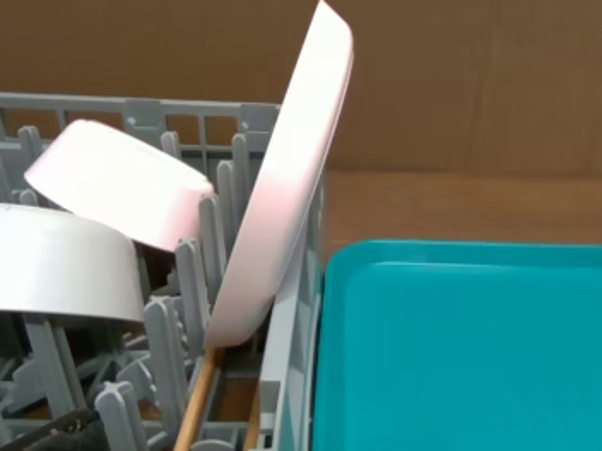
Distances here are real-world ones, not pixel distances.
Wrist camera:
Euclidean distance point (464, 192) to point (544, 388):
29 cm
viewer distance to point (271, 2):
54 cm
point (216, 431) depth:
28 cm
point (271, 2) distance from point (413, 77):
16 cm
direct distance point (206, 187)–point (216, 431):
16 cm
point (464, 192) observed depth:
57 cm
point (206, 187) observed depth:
38 cm
